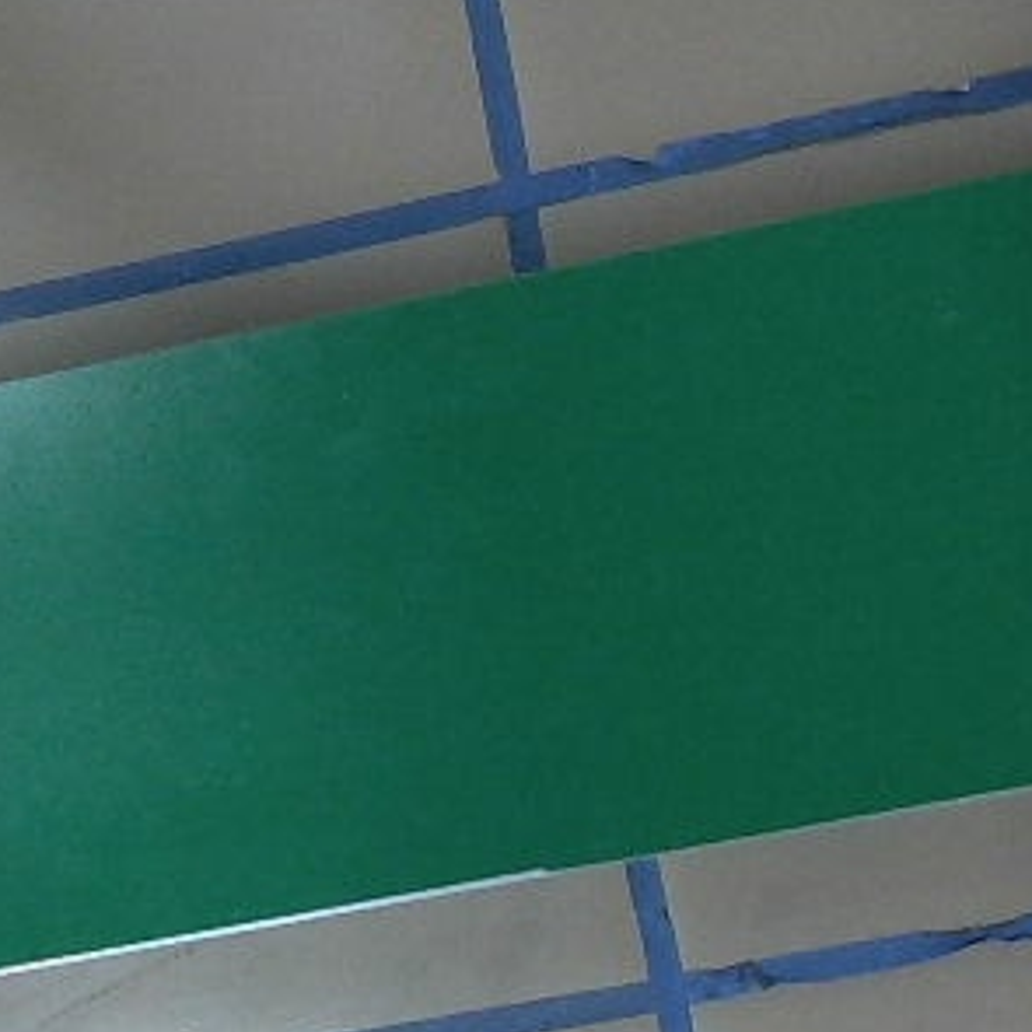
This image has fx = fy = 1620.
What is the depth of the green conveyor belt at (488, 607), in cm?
40.4
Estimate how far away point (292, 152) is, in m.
0.47
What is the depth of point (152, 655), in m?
0.41
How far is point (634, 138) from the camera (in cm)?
46.2
